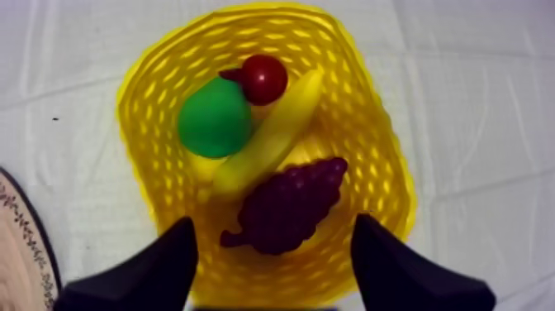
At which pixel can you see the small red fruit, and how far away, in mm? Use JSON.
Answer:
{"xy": [264, 78], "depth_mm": 278}

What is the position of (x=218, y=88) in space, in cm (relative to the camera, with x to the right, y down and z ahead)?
(-5.9, -5.9, 26.9)

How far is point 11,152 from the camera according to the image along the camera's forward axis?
0.285 meters

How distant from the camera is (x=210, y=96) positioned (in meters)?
0.263

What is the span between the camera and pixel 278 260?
271mm

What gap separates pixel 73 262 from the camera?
0.935 feet

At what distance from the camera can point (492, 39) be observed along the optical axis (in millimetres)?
361

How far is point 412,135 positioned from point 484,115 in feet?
0.379

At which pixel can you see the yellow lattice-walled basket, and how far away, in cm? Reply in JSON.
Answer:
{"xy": [376, 124], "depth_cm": 24.1}

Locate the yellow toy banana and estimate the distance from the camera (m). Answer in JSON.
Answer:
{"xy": [268, 141], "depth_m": 0.283}

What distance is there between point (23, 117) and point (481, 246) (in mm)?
584

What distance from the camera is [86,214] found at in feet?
0.958

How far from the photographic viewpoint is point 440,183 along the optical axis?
0.333 m

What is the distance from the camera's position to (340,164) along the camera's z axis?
289 millimetres

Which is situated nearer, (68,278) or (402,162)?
(402,162)

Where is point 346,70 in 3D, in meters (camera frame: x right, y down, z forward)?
(0.048, -0.070, 0.250)

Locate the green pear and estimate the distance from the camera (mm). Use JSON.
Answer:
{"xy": [215, 117], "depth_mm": 256}

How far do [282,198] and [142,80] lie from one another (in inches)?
5.91

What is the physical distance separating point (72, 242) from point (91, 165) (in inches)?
3.53

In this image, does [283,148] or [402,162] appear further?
[283,148]
